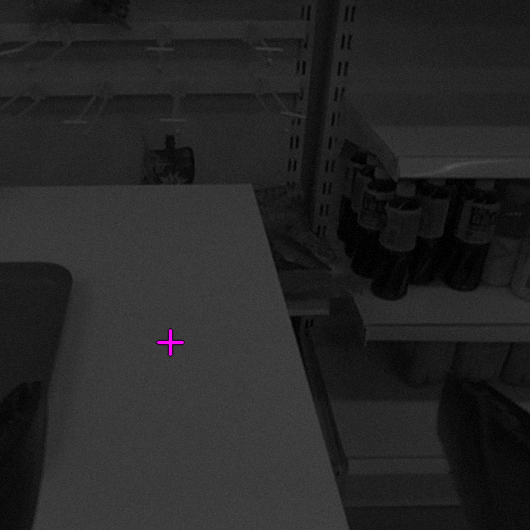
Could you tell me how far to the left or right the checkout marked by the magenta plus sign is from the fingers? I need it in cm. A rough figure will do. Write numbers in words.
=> left by two centimetres
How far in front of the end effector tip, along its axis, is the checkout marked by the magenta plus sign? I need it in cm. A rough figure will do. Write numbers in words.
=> thirty-four centimetres
